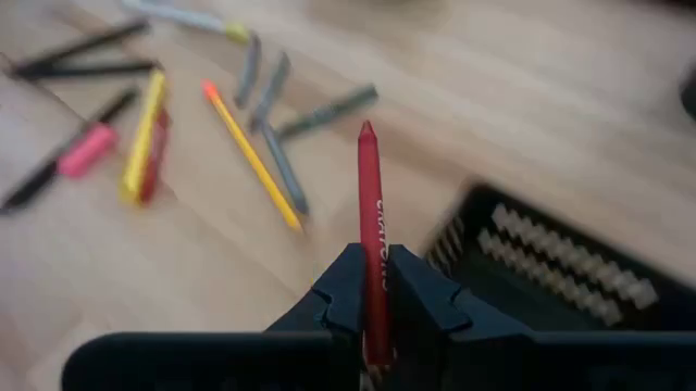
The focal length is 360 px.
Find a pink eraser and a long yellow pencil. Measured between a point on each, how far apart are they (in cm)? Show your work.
Pink eraser: pixel (100, 139), depth ≈ 28.7 cm
Long yellow pencil: pixel (209, 87), depth ≈ 30.3 cm
Gap in the image plane ≈ 9.6 cm
Depth gap = 30.3 − 28.7 = 1.6 cm
Distance = √(gap in the image plane² + depth gap²) = √(9.6² + 1.6²) = 9.7 cm
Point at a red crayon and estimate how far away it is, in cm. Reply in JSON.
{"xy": [377, 342], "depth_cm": 8.8}
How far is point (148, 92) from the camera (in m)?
0.32
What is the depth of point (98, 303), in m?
0.23
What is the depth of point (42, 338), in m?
0.22
